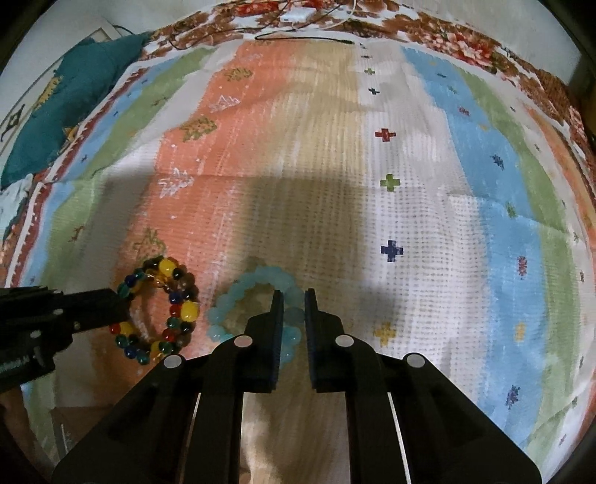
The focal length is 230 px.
Find out if the spot at 150,249 is farther than 7.2 cm from the camera
Answer:
yes
depth check: the spot at 143,223 vs the spot at 460,370, which is farther
Reply in plain English.
Answer:
Checking the spot at 143,223 against the spot at 460,370, the farther from the camera turns out to be the spot at 143,223.
I'd like to know the distance between the striped cloth near 335,167 and the spot at 233,189. [cm] Reply in plain English.
Answer:
The distance of the striped cloth near 335,167 from the spot at 233,189 is about 8.6 cm.
Is the striped cloth near 335,167 further back in the scene than the spot at 260,295?
Answer:
yes
